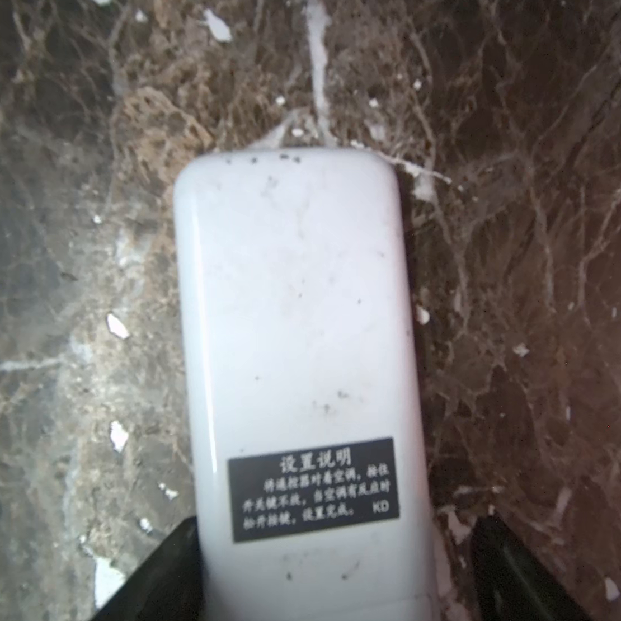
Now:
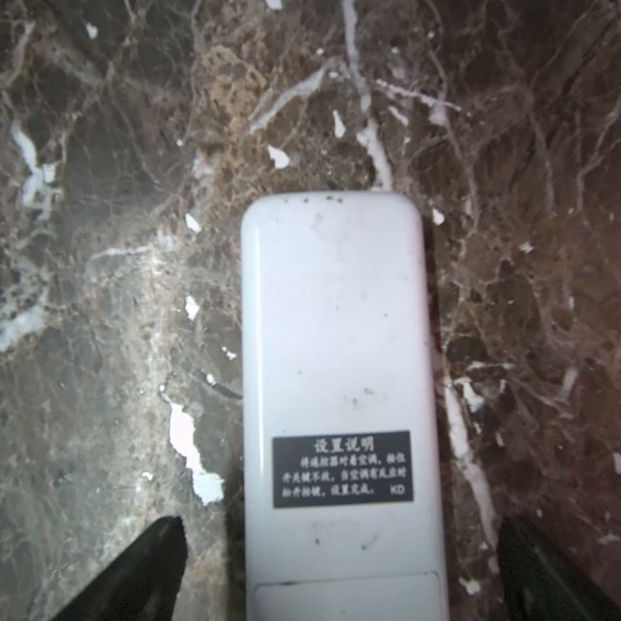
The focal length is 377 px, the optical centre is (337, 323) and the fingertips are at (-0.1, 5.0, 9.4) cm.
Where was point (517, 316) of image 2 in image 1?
[509, 431]
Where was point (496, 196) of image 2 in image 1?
[489, 289]
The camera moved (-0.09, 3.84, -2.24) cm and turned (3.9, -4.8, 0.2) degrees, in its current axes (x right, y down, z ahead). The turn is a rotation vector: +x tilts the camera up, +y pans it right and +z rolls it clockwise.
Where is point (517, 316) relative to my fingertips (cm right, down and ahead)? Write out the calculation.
Match in image 1: (509, 431)
Lens distortion: small
Without the rotation = (509, 431) rotated by (-3.9, 4.8, -0.2) degrees = (554, 464)
Parallax in y = 464 − 316 = 148 px
Pixels from centre = 464 − 323 = 141 px
Depth = (focal length × move down − pixels from centre × move ahead) ÷ parallax = (377 × 3.84 − 141 × (-2.24)) ÷ 148 = (1447.68 − (-315.84)) ÷ 148 = 1763.52 ÷ 148 = 11.9 cm
Right of the camera = (x − centre x) × depth ÷ focal length = (517 − 337) × 11.9 ÷ 377 = 5.7 cm
Down from the camera = (y − centre y) × depth ÷ focal length = (316 − 323) × 11.9 ÷ 377 = -0.2 cm
Offset = (right, down, depth) − fingertips = (5.7, -0.2, 11.9) − (-0.1, 5.0, 9.4) = (5.8, -5.2, 2.5) cm
Would closing now pinch that exact spot? no
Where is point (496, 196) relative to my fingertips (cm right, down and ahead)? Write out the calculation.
Match in image 1: (489, 289)
Lens distortion: small
Without the rotation = (489, 289) rotated by (-3.9, 4.8, -0.2) degrees = (526, 313)
Parallax in y = 313 − 196 = 117 px
Pixels from centre = 313 − 323 = -10 px
Depth = (focal length × move down − pixels from centre × move ahead) ÷ parallax = (377 × 3.84 − (-10) × (-2.24)) ÷ 117 = (1447.68 − 22.4) ÷ 117 = 1425.28 ÷ 117 = 12.2 cm
Right of the camera ≈ 5.2 cm
Down from the camera ≈ -3.9 cm
Offset = (right, down, depth) − fingertips = (5.2, -3.9, 12.2) − (-0.1, 5.0, 9.4) = (5.3, -8.9, 2.8) cm
Would closing now pinch that exact spot? no
